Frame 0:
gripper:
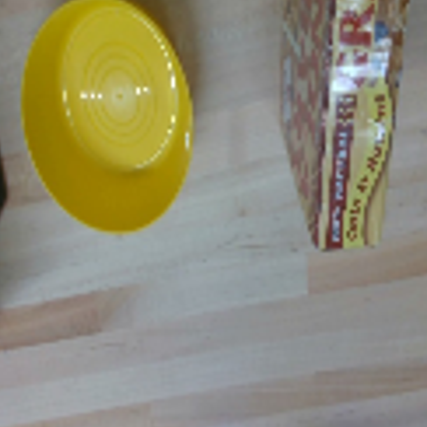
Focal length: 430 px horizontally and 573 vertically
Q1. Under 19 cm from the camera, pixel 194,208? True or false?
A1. False

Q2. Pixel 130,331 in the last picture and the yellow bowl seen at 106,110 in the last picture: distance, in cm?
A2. 15.9

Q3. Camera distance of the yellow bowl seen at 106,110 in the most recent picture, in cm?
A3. 34.8

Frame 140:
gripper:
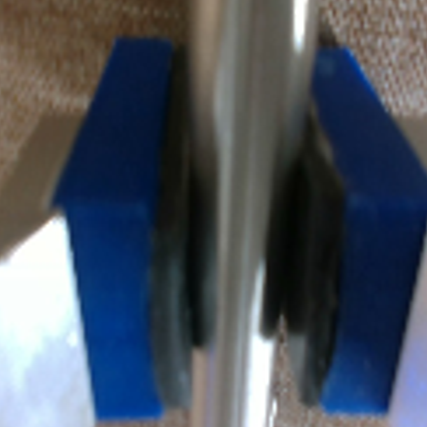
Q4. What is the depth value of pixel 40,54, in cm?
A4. 16.9

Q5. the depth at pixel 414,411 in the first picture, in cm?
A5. 44.0

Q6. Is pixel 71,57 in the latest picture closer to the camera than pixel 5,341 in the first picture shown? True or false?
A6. True

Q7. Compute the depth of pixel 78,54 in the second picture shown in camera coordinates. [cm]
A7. 16.6

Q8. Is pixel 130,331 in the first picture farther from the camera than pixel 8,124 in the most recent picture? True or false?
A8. True

